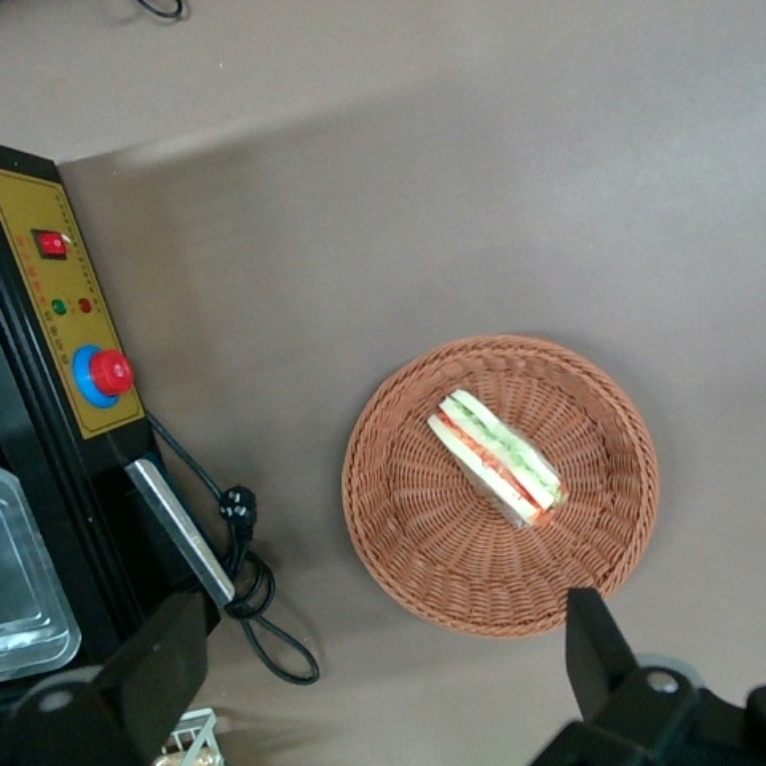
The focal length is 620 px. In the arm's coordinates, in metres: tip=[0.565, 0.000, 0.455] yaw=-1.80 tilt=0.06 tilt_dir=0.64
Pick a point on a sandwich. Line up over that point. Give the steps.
Sandwich: pixel (498, 461)
Where the gripper would land: (472, 386)
Error right in the picture ≈ 0.023 m
Error up in the picture ≈ -0.056 m
Picture right, in the arm's axes = (cos(yaw), sin(yaw)) = (cos(-1.80), sin(-1.80)) = (-0.227, -0.974)
Picture up, in the arm's axes = (-sin(yaw), cos(yaw)) = (0.974, -0.227)
Move = error right × picture right + error up × picture up = 0.023 × (-0.227, -0.974) + (-0.056) × (0.974, -0.227) = (-0.060, -0.010) m
Goal = tip + move = (0.565, 0.000) + (-0.060, -0.010) = (0.505, -0.010) m
Distance to move = √((-0.060)² + (-0.010)²) = 0.061 m
Lined up before moving (within 0.02 m)? 0.061 ≥ 0.02, so no
